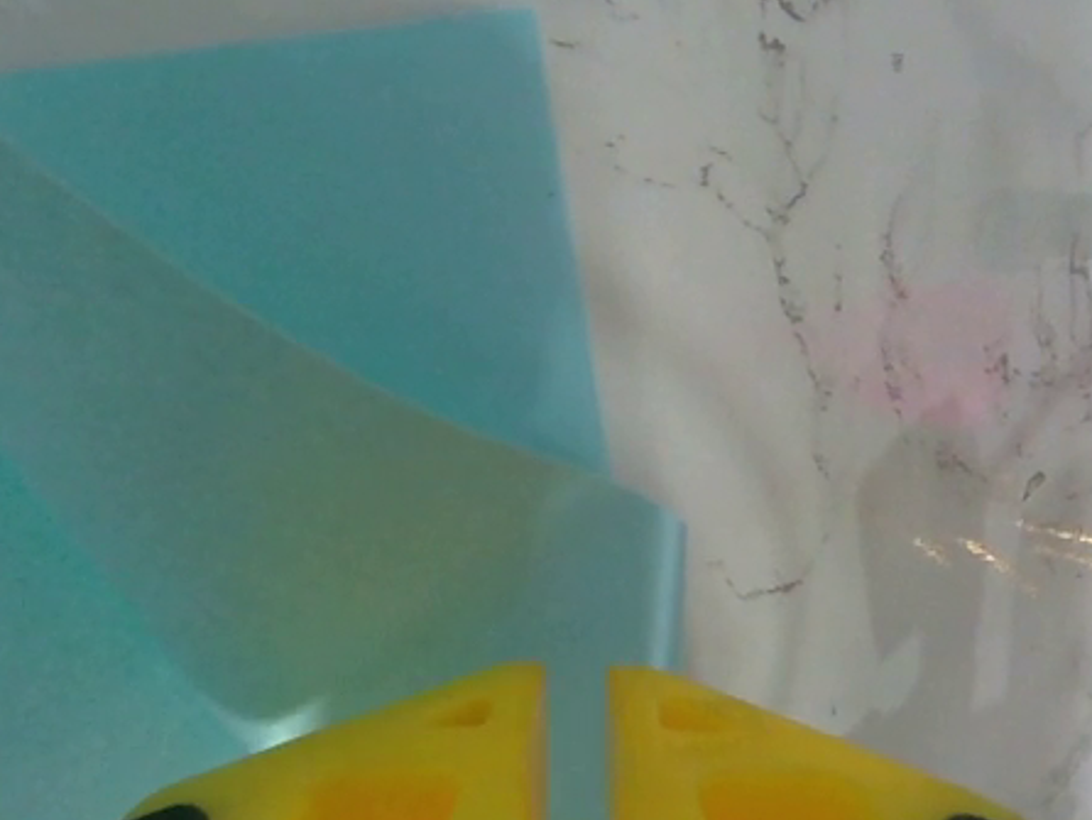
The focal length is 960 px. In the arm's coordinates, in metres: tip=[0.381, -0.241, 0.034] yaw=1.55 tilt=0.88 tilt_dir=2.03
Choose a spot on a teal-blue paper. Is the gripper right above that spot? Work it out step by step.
Teal-blue paper: at (246, 549)
Where the gripper would land: (436, 653)
Error right in the image ~ -0.023 m
Error up in the image ~ 0.017 m
Image right, in the arm's axes = (cos(yaw), sin(yaw)) = (cos(1.55), sin(1.55)) = (0.021, 1.000)
Image up, in the arm's axes = (-sin(yaw), cos(yaw)) = (-1.000, 0.021)
Move = error right * image right + error up * image up = -0.023 * (0.021, 1.000) + 0.017 * (-1.000, 0.021) = (-0.017, -0.023) m
Goal = tip + move = (0.381, -0.241) + (-0.017, -0.023) = (0.364, -0.264) m
Distance to move = sqrt((-0.017)**2 + (-0.023)**2) = 0.029 m
Lined up (within 0.02 m)? 0.029 >= 0.02, so no
